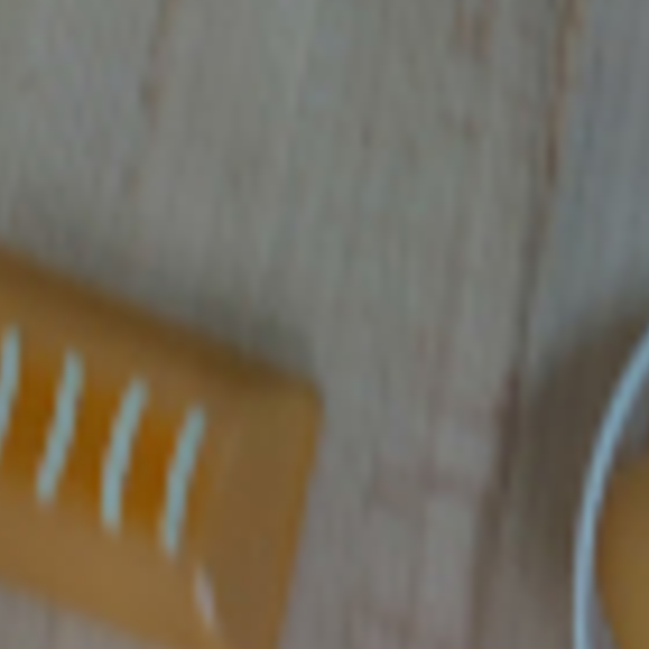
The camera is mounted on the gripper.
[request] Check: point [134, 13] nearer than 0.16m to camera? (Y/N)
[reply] N
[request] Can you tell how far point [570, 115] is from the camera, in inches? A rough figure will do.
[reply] Point [570, 115] sits about 12in away.
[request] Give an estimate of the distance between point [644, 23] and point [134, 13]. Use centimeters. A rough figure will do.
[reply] 14cm or so.
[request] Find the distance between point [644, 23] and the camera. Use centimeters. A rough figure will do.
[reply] Roughly 30cm from the viewpoint.
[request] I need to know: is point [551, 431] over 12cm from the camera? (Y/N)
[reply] Y
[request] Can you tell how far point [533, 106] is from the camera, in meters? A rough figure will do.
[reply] I'd say 0.30m.
